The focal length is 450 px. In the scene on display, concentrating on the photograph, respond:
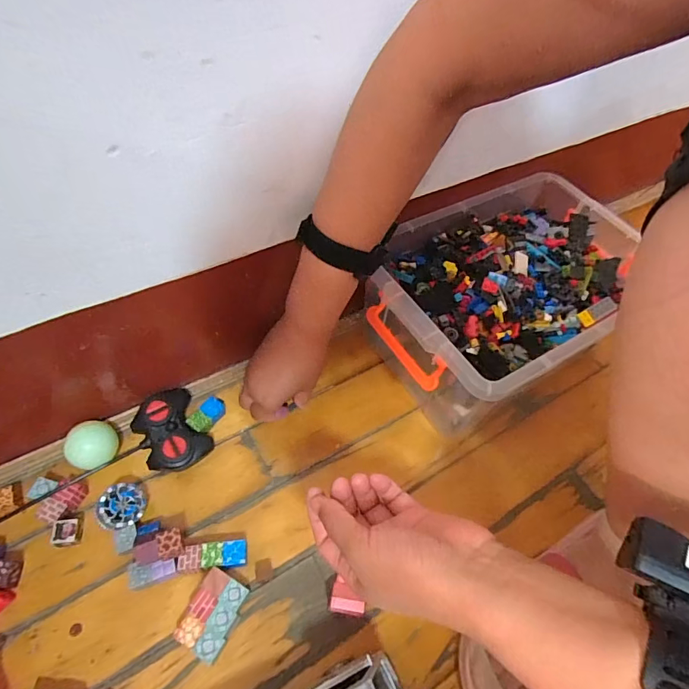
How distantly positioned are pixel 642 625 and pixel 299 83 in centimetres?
38.2

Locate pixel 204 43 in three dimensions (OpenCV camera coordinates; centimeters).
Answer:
(-8.6, -18.4, 27.3)

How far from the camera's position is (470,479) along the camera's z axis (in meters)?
0.506

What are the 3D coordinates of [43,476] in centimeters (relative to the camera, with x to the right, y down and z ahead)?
(-31.6, 13.9, 47.0)

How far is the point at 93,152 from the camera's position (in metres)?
0.291

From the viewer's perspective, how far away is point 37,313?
35.1 centimetres

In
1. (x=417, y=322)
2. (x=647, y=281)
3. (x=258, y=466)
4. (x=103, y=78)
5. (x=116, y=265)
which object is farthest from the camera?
(x=258, y=466)

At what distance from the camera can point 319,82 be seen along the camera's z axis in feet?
1.097

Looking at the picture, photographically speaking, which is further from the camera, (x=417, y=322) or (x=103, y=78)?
(x=417, y=322)

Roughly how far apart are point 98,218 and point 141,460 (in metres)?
0.269

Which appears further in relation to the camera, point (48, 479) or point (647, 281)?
point (48, 479)

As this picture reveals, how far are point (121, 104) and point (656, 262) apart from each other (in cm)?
29.9

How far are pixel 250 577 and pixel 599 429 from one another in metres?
0.433

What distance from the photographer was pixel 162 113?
0.291 m

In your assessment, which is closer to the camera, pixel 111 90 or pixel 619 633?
pixel 619 633

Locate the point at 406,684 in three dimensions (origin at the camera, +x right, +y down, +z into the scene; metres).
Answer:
(0.053, 0.293, 0.385)

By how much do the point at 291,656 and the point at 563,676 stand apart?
273mm

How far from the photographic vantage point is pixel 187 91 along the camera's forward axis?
11.38 inches

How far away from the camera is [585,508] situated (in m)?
0.486

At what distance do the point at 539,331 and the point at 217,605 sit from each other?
41.0cm

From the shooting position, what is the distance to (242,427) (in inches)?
20.50

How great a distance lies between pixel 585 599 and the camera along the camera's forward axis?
0.222 metres

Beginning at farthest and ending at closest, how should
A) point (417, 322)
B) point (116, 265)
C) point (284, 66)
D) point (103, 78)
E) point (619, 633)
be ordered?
1. point (417, 322)
2. point (116, 265)
3. point (284, 66)
4. point (103, 78)
5. point (619, 633)
